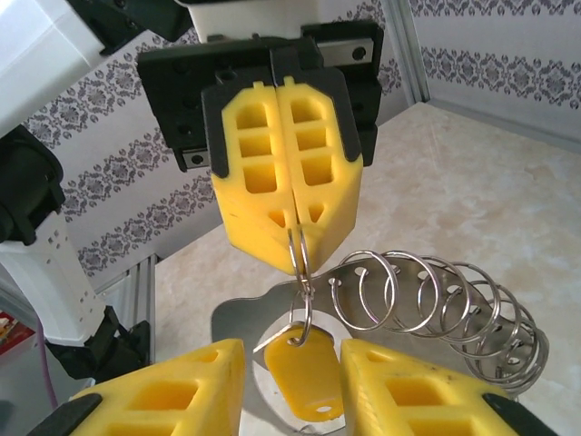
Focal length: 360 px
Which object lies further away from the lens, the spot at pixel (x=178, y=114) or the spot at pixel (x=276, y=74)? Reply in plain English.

The spot at pixel (x=178, y=114), I'd say.

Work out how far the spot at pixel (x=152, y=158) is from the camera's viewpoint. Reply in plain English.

I'd say 0.738 metres.

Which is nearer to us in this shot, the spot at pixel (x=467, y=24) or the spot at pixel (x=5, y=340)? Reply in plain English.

The spot at pixel (x=467, y=24) is closer.

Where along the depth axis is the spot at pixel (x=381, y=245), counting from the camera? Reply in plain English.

The depth is 0.544 metres.

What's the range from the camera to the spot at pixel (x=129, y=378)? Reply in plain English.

The depth is 0.070 metres.

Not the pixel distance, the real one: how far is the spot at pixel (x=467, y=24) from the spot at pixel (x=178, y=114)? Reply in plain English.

That's roughly 0.656 metres.

